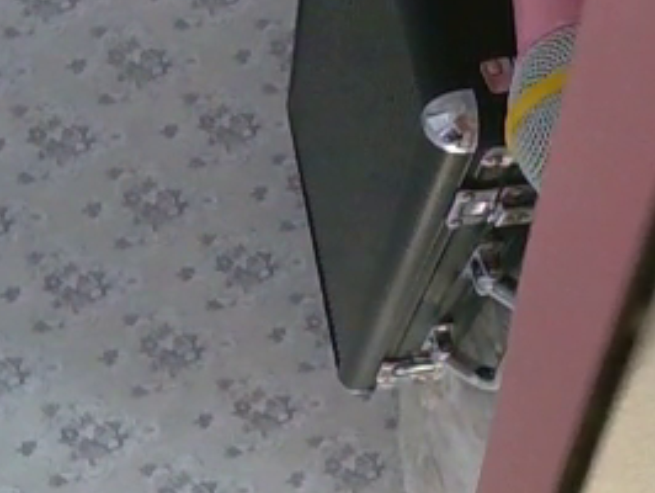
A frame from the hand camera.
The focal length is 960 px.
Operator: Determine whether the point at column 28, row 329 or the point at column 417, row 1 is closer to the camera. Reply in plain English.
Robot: The point at column 417, row 1 is closest.
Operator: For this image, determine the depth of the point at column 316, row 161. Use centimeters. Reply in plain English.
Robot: Looks like 54.3 cm.
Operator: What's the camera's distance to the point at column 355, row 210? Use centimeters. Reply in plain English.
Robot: I'd estimate 44.8 cm.
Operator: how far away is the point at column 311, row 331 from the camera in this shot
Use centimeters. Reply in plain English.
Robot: Roughly 79.5 cm from the viewpoint.
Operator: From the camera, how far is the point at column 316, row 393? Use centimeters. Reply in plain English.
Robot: Roughly 78.9 cm.
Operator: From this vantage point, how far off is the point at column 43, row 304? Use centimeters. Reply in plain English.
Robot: Depth: 77.4 cm.
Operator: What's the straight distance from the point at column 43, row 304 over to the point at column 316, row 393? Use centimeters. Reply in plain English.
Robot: Just about 22.1 cm.
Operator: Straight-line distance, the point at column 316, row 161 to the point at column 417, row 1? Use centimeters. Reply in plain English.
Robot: 22.7 cm
